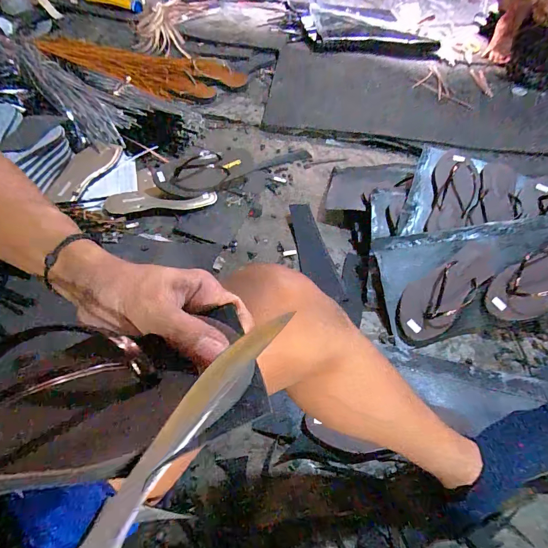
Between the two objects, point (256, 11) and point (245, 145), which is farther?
point (256, 11)

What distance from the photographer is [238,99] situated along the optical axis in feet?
3.553

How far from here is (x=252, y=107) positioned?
3.559ft

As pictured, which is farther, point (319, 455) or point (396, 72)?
point (396, 72)

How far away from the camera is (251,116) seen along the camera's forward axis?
1.054 meters

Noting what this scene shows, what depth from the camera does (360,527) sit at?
0.459 m

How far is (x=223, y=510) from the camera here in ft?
1.566

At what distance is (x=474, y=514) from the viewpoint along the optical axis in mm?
465

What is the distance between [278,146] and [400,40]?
0.807 m

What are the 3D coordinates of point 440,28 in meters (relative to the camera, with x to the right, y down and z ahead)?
(0.725, -1.071, 1.547)

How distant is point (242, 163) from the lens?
0.874m

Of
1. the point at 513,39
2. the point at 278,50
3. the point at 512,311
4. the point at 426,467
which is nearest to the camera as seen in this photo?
the point at 426,467

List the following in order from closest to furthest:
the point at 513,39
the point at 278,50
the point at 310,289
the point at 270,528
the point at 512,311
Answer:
the point at 310,289 < the point at 270,528 < the point at 512,311 < the point at 278,50 < the point at 513,39

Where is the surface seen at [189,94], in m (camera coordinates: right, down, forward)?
(-0.260, -0.555, 1.094)

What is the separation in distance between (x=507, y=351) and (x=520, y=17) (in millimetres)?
1371

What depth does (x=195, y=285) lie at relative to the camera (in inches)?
9.57

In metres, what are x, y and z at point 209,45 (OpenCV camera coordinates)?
(-0.227, -0.803, 1.247)

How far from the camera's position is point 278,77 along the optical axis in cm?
120.7

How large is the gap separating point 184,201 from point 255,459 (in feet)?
1.831

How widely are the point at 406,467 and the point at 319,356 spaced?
32.0 centimetres

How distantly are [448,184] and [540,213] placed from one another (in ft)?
0.579

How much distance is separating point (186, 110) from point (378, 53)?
30.93 inches
